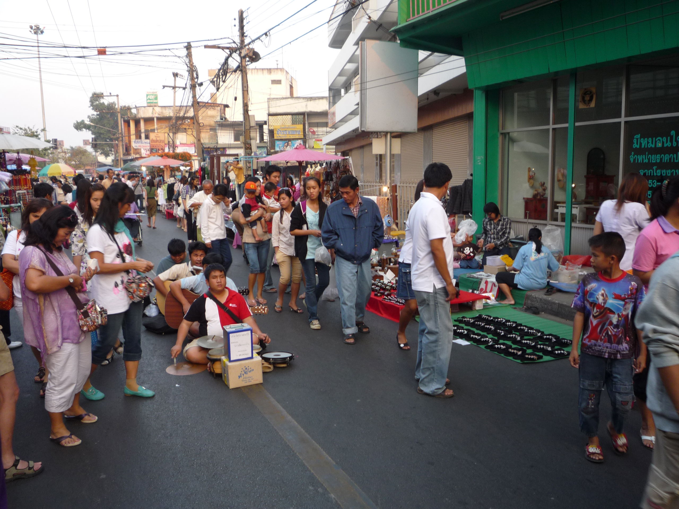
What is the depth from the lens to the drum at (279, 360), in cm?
575.8
